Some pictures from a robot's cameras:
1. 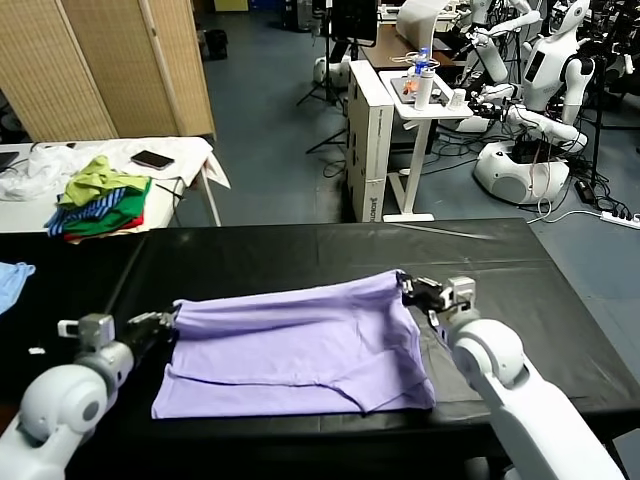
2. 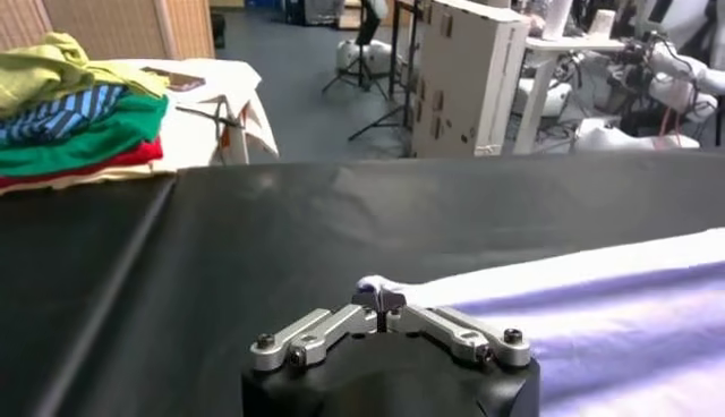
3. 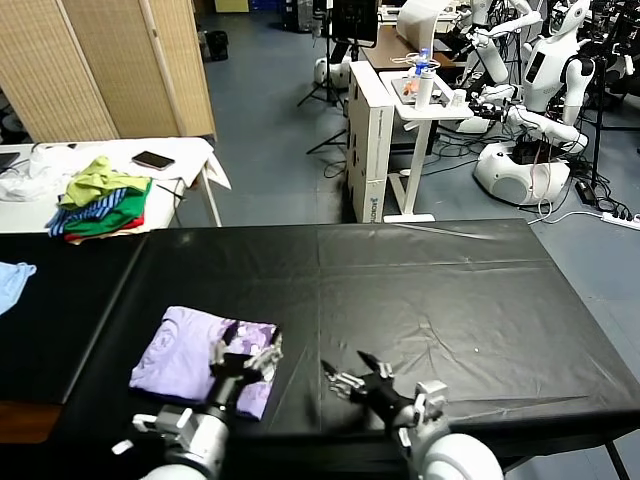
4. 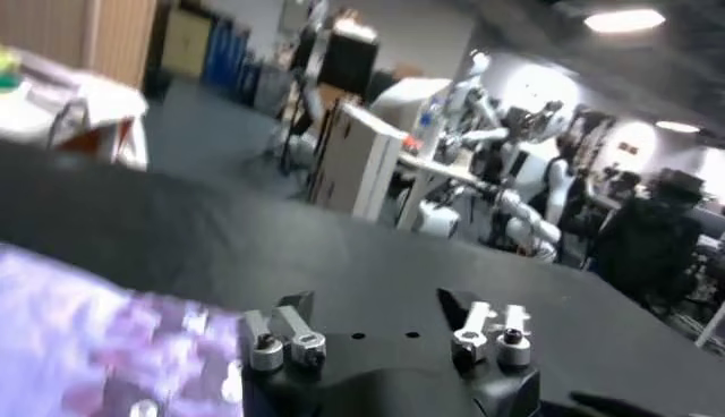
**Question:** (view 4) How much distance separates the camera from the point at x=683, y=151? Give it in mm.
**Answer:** The point at x=683, y=151 sits 5098 mm from the camera.

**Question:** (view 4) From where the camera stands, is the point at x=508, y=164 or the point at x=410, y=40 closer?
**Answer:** Of the point at x=508, y=164 and the point at x=410, y=40, the shallower in depth is the point at x=508, y=164.

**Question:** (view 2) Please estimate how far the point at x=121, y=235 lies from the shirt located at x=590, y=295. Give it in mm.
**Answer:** The segment joining the point at x=121, y=235 and the shirt located at x=590, y=295 has a length of 443 mm.

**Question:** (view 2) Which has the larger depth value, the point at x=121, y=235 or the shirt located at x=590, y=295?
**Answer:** Between the point at x=121, y=235 and the shirt located at x=590, y=295, the more distant from the lens is the point at x=121, y=235.

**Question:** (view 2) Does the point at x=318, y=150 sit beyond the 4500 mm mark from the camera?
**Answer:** nope

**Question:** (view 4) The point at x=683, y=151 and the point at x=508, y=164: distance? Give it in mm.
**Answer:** The distance from the point at x=683, y=151 to the point at x=508, y=164 is 4654 mm.

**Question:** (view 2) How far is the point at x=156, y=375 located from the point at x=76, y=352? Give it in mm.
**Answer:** The distance separating the point at x=156, y=375 and the point at x=76, y=352 is roughly 72 mm.

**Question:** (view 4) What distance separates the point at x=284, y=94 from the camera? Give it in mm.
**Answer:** The point at x=284, y=94 is at a depth of 5835 mm.

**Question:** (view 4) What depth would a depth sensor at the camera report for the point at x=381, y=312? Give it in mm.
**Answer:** The range from the camera to the point at x=381, y=312 is 439 mm.

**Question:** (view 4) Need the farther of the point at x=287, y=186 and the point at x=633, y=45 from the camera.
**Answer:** As for the point at x=287, y=186 and the point at x=633, y=45, the farther away is the point at x=633, y=45.

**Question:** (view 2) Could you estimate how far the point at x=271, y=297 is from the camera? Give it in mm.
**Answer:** The depth of the point at x=271, y=297 is 336 mm.

